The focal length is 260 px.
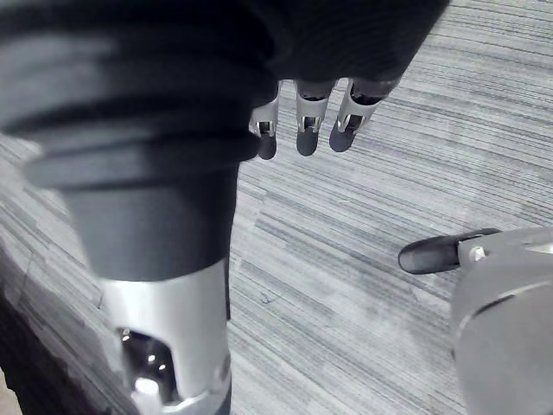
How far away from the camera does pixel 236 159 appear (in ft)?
0.196

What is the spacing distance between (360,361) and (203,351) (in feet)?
1.985

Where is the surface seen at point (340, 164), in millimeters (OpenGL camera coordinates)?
(156, 118, -580)

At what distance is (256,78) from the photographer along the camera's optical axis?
0.056 metres

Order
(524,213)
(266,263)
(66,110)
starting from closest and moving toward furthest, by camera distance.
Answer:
(66,110)
(524,213)
(266,263)

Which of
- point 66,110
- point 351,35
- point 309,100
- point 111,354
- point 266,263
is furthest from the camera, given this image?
point 111,354

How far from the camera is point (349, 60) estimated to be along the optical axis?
3.13 inches

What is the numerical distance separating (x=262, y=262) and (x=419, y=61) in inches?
21.77

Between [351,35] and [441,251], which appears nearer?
[351,35]

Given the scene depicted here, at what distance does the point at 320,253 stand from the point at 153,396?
0.556 metres

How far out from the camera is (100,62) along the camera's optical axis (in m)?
0.041

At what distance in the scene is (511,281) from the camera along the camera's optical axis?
0.195 metres

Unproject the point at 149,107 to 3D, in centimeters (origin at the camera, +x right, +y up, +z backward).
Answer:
(-2.1, 1.9, -4.5)

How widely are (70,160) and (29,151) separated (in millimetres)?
1861

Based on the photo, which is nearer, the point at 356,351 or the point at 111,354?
the point at 356,351

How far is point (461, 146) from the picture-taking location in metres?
0.496

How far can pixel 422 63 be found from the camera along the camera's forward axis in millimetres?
525

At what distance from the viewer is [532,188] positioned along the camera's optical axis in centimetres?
45.4

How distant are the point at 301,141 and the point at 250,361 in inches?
26.28

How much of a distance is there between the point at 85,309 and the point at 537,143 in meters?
1.479

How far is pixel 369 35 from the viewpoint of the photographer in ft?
0.232

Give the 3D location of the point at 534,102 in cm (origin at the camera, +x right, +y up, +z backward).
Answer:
(46.9, 20.5, -45.3)
